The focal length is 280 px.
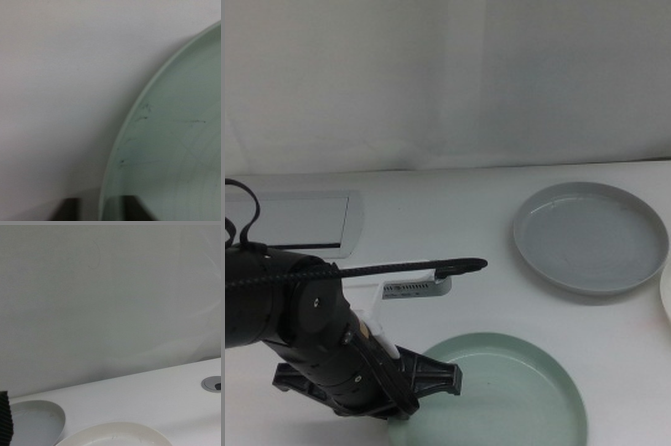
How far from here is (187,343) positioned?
2.118 feet

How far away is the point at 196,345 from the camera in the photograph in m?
0.652

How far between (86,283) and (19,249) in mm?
139

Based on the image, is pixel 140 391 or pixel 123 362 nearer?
pixel 140 391

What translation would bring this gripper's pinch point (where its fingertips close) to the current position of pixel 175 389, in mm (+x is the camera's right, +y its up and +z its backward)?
(116, -69, -405)

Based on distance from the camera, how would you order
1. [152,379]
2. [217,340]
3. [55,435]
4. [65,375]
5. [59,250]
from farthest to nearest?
[217,340] → [65,375] → [152,379] → [59,250] → [55,435]

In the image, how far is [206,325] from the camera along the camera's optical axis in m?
0.641

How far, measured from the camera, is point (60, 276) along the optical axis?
55.1cm

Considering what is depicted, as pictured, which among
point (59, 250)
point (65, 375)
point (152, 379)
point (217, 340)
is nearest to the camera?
point (59, 250)

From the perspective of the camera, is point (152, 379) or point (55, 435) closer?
point (55, 435)

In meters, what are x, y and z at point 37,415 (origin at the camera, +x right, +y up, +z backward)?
(-0.136, -0.148, -0.517)

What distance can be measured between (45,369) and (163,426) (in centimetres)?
29.4

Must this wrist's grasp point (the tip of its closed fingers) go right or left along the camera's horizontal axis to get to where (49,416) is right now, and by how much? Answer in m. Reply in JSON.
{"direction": "left", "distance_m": 0.119}

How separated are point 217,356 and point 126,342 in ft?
0.767

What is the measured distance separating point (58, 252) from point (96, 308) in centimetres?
13.2

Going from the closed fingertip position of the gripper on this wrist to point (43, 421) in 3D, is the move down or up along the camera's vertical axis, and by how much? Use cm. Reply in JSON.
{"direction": "down", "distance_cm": 11.9}

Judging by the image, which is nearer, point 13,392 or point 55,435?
point 55,435

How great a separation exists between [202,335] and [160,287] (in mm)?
160

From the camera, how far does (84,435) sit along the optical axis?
0.414 metres

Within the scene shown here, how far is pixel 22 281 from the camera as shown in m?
0.544

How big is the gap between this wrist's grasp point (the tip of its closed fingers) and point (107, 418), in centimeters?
36.6

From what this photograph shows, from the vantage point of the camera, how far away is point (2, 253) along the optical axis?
524 millimetres

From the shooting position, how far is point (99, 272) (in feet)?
1.830

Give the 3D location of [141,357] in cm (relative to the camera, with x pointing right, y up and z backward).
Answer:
(7.0, -5.1, -63.3)

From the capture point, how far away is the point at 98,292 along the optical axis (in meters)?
0.571

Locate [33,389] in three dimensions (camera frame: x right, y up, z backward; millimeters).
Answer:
(-170, -119, -615)
